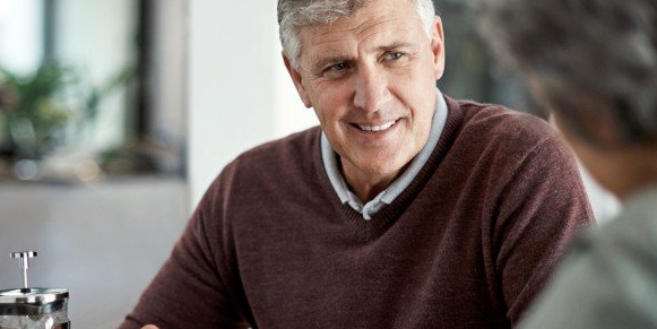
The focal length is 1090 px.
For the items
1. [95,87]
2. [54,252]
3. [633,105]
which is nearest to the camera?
[633,105]

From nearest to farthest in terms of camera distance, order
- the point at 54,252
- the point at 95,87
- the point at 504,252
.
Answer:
the point at 504,252, the point at 54,252, the point at 95,87

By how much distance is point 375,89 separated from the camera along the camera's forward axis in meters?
1.65

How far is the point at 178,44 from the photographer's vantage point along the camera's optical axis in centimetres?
673

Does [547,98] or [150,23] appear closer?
[547,98]

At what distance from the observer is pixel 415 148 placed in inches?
67.3

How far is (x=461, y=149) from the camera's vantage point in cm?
169

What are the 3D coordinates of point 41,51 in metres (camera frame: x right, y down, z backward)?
(-1.63, -0.64, -6.20)

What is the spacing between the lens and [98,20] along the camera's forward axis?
6.49 meters

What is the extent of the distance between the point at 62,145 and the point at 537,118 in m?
4.54

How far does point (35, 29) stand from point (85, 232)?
5.78 feet

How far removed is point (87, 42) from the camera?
21.2 ft

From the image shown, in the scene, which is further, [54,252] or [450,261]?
[54,252]

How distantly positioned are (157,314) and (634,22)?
124cm

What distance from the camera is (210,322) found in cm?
186

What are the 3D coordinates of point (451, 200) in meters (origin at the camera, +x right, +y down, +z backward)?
(0.19, 0.05, -1.65)

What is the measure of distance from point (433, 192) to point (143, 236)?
377 centimetres

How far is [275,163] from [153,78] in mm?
4930

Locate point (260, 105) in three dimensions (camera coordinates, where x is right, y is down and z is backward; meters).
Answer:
(-0.18, -0.16, -2.88)

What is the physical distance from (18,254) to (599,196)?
8.91 ft

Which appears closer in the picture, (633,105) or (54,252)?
(633,105)

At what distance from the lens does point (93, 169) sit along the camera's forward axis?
17.8ft

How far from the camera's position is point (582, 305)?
0.69 m
